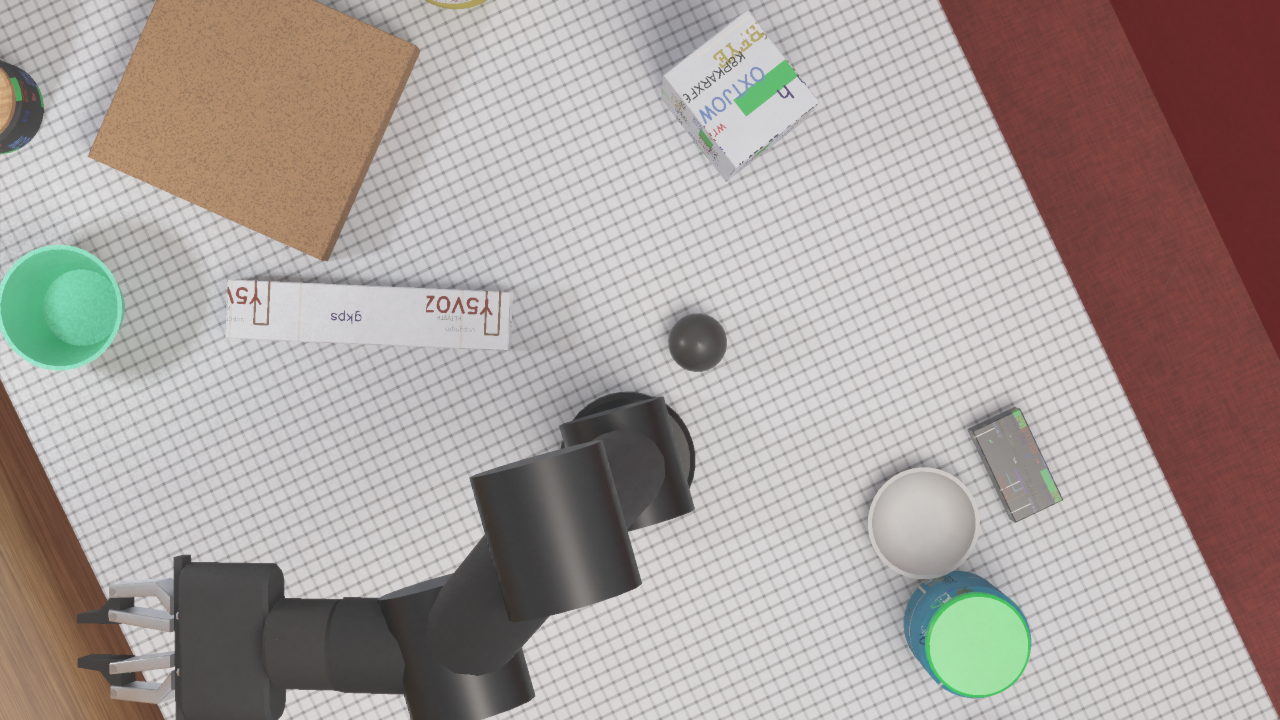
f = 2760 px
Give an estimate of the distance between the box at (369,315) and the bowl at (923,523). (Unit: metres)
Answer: Just about 0.43m.
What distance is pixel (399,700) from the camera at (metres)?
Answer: 2.02m.
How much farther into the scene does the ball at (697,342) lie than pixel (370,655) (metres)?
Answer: 0.35m.
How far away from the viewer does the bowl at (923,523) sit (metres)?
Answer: It's roughly 2.02m from the lens.
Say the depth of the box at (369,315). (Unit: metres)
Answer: Close to 1.98m.
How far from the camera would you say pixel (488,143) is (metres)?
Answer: I'd say 2.02m.
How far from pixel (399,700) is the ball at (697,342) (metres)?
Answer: Somewhere around 0.34m.
